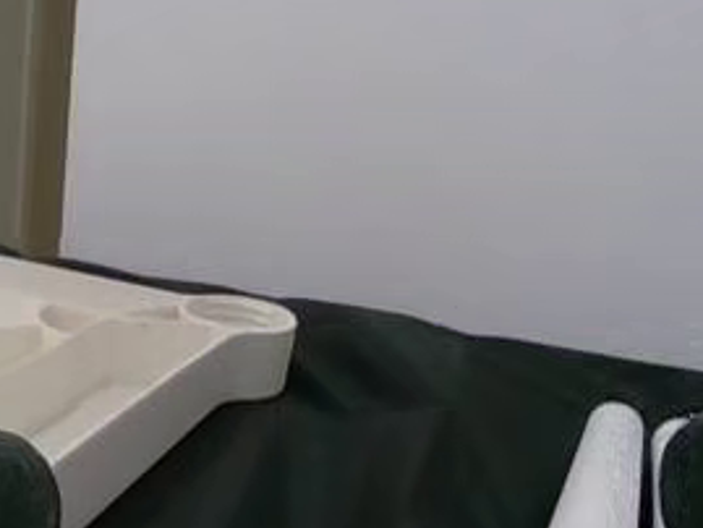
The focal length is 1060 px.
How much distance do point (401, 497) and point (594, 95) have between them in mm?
268

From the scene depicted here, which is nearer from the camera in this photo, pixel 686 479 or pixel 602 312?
pixel 686 479

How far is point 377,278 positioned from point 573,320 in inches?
4.26

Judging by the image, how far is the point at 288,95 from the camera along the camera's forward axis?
60.3cm

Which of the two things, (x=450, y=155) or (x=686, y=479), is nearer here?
(x=686, y=479)

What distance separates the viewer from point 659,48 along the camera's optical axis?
55.7 cm

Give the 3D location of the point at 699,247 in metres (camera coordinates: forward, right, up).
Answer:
(0.558, 0.177, 0.008)

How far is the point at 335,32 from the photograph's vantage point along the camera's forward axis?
593mm

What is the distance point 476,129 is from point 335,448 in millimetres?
222

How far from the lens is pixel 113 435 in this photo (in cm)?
34.9

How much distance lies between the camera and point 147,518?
350mm

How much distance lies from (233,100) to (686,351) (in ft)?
0.929

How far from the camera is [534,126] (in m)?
0.573

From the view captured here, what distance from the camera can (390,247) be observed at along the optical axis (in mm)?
592

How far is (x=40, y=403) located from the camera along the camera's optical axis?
400 mm

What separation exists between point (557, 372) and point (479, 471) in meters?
0.155

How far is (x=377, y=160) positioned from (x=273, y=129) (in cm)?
6.3

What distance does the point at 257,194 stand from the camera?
610 mm

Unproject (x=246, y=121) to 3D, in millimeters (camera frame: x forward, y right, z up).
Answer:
(609, -61, 80)

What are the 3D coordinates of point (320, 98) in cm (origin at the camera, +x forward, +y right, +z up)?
(59.9, -1.9, 9.1)
